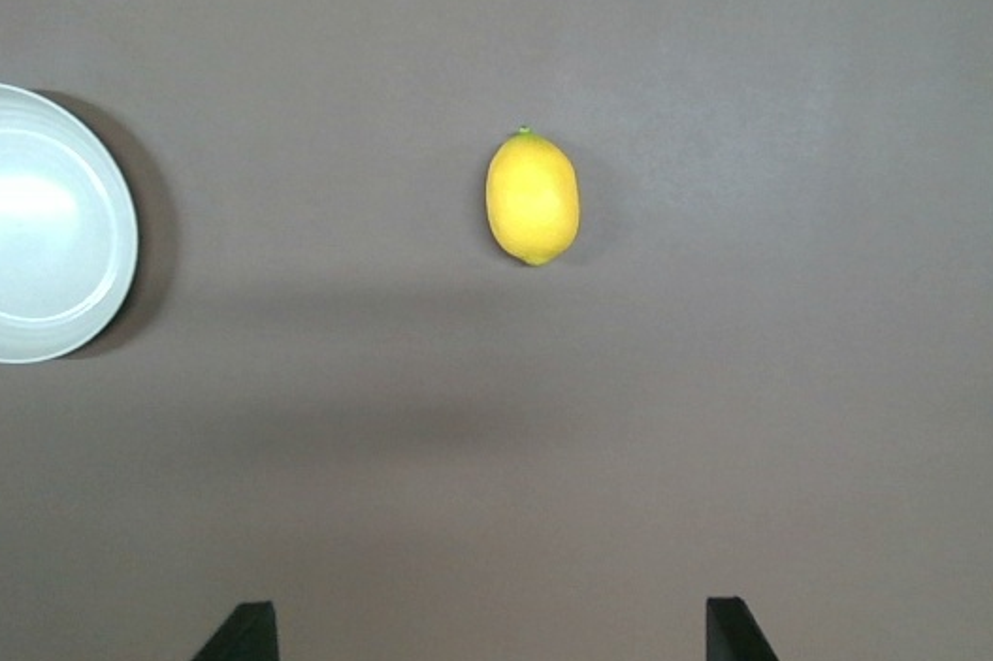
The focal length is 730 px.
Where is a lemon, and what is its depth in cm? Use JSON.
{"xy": [530, 176], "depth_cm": 47.8}
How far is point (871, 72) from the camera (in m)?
0.511
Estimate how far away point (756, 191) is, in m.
0.528
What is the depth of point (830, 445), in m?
0.559
